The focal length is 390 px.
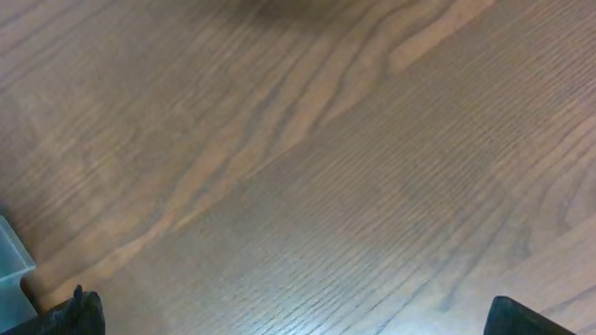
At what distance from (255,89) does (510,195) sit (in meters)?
0.222

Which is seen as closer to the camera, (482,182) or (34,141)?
(482,182)

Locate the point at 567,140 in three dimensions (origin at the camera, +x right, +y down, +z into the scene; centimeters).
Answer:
(21.1, -2.1, 30.4)

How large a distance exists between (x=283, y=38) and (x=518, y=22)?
0.614 ft

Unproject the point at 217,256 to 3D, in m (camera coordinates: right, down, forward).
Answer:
(-0.068, 0.075, 0.322)

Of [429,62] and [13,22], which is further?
[13,22]

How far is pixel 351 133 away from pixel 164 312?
218mm

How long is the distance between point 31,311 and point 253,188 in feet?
0.723

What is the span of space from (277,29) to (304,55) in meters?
0.032

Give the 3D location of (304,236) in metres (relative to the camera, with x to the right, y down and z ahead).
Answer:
(0.005, 0.057, 0.317)

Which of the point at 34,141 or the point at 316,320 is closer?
the point at 316,320

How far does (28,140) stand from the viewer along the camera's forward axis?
1.113 ft

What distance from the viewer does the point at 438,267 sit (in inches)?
12.13

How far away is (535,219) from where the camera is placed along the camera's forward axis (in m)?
0.304

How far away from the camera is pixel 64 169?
33.6 centimetres

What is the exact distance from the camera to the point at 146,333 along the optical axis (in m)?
0.324

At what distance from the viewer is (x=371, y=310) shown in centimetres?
31.1

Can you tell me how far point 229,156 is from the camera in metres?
0.325

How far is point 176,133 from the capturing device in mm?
329

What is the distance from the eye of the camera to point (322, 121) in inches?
12.58

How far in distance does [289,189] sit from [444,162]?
127mm
